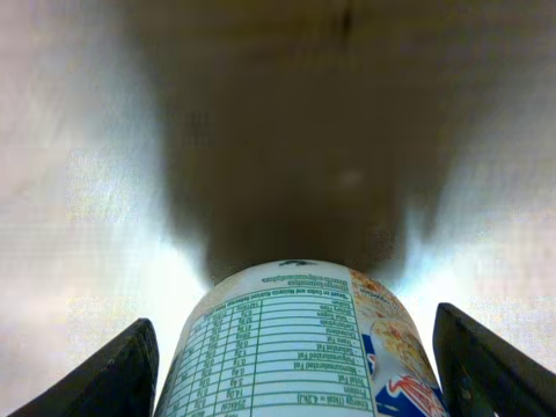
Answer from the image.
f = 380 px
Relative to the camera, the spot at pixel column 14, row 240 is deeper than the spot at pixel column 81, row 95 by 0.034 meters.
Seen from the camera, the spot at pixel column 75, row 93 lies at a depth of 0.084 meters.
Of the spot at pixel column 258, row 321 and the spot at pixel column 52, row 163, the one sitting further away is the spot at pixel column 52, row 163.
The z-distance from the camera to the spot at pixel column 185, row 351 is 0.081 meters.
